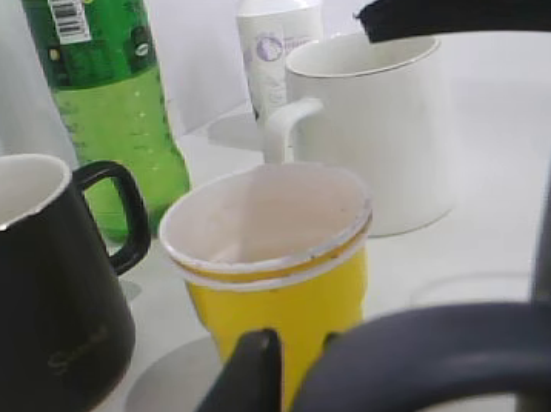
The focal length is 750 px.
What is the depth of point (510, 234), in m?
0.375
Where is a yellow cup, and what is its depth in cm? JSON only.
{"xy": [274, 263], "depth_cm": 23.0}
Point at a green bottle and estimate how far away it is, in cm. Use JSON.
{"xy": [90, 26], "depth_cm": 38.3}
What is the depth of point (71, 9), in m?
0.379
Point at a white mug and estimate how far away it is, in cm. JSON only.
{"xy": [373, 125], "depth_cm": 37.5}
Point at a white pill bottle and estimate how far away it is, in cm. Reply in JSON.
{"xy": [277, 26], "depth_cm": 49.7}
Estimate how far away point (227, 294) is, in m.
0.237
